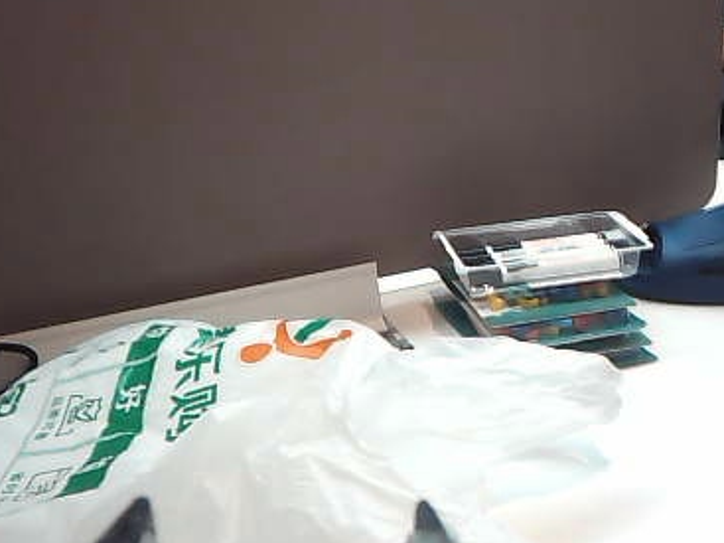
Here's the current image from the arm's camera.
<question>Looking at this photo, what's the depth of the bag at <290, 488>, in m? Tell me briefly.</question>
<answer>From where the picture was taken, the bag at <290, 488> is about 0.343m away.</answer>
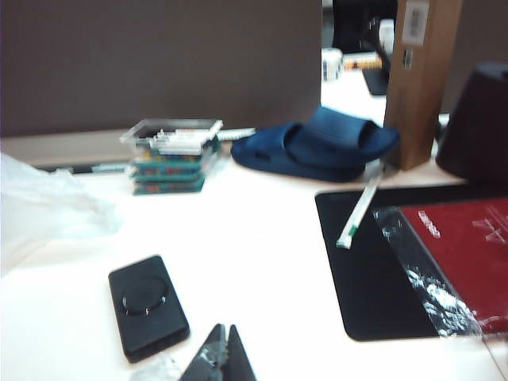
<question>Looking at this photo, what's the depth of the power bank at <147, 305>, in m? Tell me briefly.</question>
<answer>From where the picture was taken, the power bank at <147, 305> is about 0.415m away.</answer>
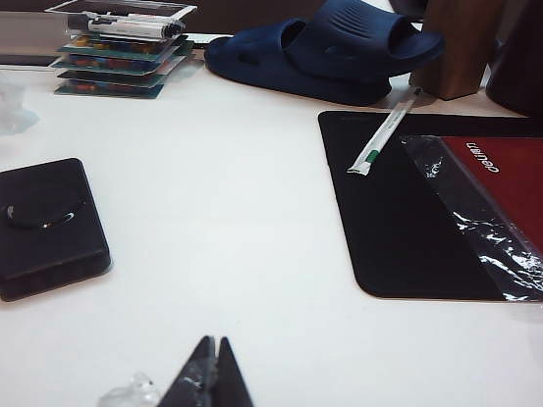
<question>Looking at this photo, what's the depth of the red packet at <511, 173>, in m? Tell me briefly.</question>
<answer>From where the picture was taken, the red packet at <511, 173> is about 0.418m away.</answer>
